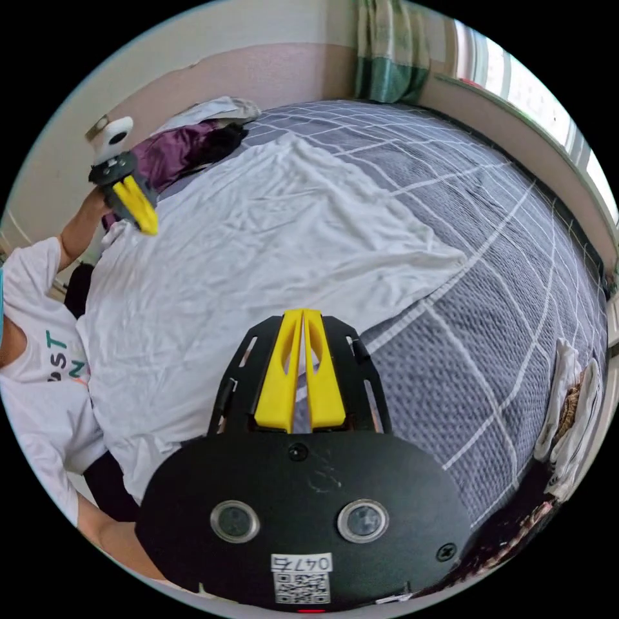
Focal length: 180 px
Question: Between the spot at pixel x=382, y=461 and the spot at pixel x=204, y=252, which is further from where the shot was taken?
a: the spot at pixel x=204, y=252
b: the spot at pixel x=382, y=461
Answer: a

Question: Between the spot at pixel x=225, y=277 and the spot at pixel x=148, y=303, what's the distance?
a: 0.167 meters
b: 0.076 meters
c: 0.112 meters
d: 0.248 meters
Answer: a

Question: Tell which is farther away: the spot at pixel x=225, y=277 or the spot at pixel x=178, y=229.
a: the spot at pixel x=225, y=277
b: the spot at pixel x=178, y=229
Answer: b

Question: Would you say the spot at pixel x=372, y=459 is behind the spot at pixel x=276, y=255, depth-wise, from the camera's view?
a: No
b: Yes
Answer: a

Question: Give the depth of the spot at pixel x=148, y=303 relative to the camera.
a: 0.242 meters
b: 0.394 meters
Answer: a

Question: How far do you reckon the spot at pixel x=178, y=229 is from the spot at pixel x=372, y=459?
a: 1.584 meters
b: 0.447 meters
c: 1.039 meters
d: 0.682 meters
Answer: b

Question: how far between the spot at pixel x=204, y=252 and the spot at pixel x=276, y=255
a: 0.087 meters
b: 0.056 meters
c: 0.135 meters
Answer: c

